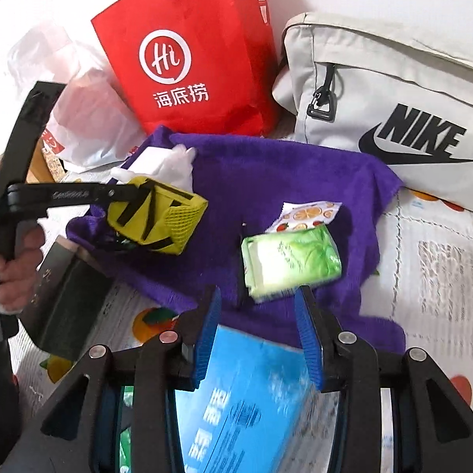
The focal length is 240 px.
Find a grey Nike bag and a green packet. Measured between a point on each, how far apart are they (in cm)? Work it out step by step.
Grey Nike bag: at (377, 88), depth ≈ 18.4 cm
Green packet: at (279, 261), depth ≈ 18.5 cm
Difference in the image plane ≈ 19.0 cm
Depth difference = 18.5 − 18.4 = 0.1 cm
Total distance = √(difference in the image plane² + depth difference²) = √(19.0² + 0.1²) = 19.0 cm
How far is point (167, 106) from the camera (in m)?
0.312
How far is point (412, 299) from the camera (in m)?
0.174
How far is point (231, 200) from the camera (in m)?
0.273
